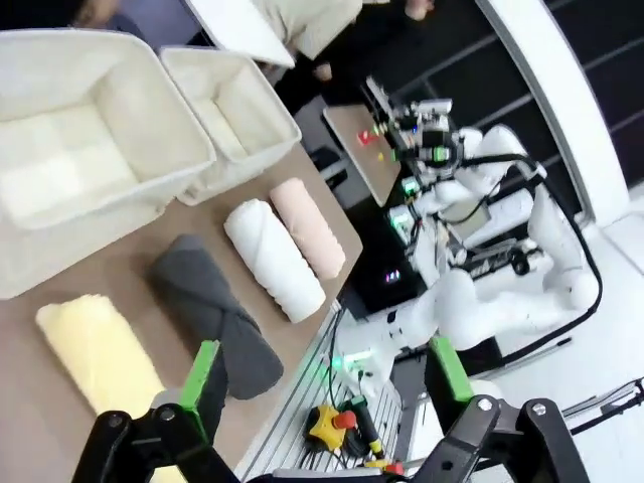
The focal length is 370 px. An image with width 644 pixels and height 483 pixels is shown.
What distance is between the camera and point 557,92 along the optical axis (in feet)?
10.318

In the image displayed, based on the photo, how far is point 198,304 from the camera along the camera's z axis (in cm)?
39.5

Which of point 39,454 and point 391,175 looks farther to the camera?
point 391,175

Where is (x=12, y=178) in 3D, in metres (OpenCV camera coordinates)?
(-0.341, -0.076, 0.295)

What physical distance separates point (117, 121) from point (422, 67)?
409.5cm

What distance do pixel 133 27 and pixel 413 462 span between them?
2118 mm

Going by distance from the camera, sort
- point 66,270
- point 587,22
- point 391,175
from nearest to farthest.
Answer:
point 66,270
point 391,175
point 587,22

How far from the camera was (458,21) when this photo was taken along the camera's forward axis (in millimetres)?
3342

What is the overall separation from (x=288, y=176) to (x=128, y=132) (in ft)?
1.524

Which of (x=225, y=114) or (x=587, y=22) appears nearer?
(x=225, y=114)

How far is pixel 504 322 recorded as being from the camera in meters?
0.757

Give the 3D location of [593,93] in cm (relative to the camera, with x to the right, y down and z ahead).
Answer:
(300.6, -170.5, 298.2)

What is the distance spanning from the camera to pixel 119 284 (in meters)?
0.378

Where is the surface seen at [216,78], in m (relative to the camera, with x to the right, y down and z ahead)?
(-0.208, -0.336, 0.657)

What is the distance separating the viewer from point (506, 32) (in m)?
3.078

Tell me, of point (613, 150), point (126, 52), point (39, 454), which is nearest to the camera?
point (39, 454)

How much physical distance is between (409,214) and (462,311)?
1297 millimetres

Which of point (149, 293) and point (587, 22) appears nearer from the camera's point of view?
point (149, 293)

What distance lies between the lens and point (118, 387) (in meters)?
0.267

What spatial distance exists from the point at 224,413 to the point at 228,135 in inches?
20.60

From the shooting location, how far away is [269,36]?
4.163 ft

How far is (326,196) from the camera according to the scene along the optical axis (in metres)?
1.009

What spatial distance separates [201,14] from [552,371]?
10.739 ft
